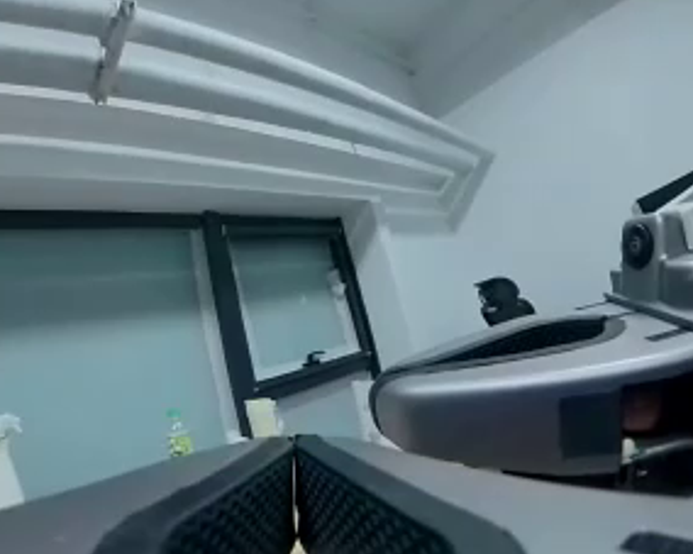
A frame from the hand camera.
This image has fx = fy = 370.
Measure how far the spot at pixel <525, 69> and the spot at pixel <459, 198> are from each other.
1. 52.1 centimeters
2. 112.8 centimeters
2
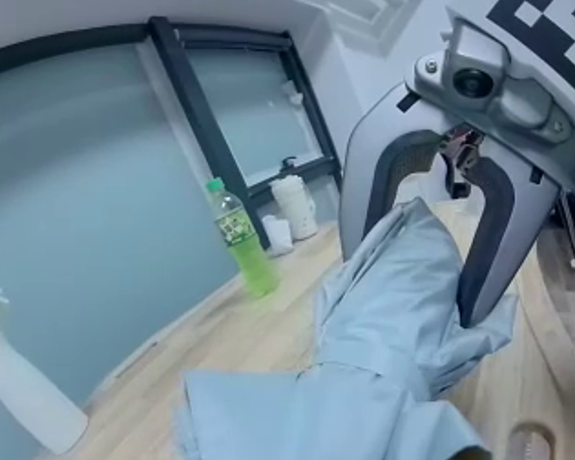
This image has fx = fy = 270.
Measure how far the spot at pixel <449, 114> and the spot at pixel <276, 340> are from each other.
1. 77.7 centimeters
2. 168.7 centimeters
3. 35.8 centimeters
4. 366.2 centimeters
3
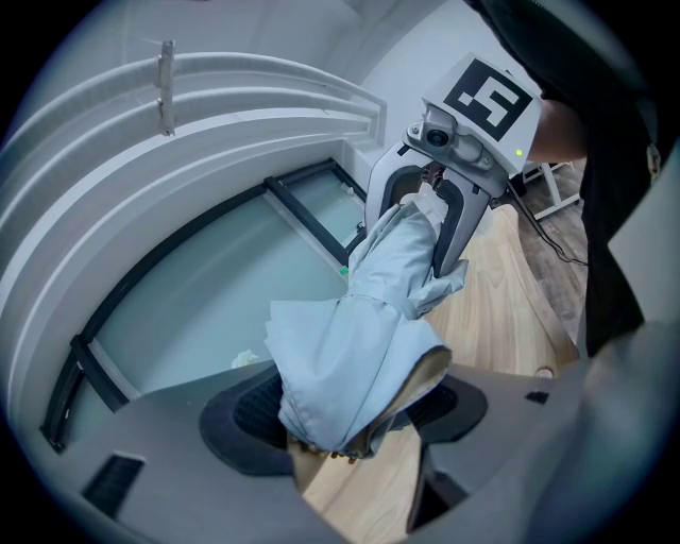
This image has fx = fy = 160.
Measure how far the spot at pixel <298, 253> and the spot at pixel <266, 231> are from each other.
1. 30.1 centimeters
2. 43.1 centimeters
1
